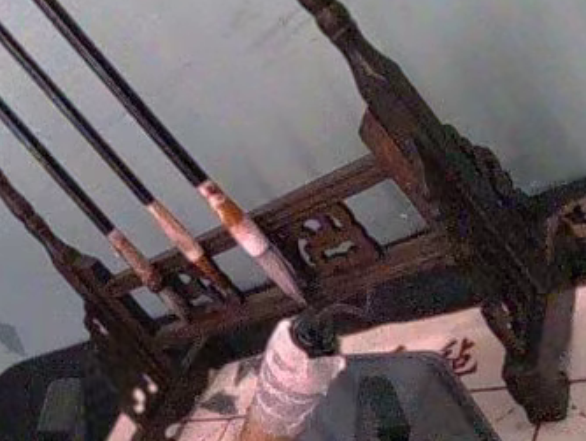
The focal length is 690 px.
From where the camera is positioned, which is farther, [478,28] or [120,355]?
[120,355]

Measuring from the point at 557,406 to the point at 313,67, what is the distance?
9.12 inches

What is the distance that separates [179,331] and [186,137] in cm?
14.8

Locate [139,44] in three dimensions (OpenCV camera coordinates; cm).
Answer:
(-10.5, -12.0, 45.6)

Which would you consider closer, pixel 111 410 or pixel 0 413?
pixel 111 410

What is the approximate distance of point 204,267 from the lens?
0.368 metres

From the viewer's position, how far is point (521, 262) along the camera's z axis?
297 millimetres

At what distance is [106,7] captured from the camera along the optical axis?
1.462ft

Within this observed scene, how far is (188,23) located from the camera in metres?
0.430

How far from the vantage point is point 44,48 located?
491mm

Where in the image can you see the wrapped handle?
(267,434)

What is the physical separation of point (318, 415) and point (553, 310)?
11.0 centimetres

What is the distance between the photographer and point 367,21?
0.382 m

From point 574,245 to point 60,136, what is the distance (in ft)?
1.297

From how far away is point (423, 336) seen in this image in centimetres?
36.6

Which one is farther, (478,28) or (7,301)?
(7,301)

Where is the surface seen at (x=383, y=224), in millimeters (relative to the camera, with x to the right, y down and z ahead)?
(57, 2, 463)

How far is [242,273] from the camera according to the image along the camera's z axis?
55.3cm
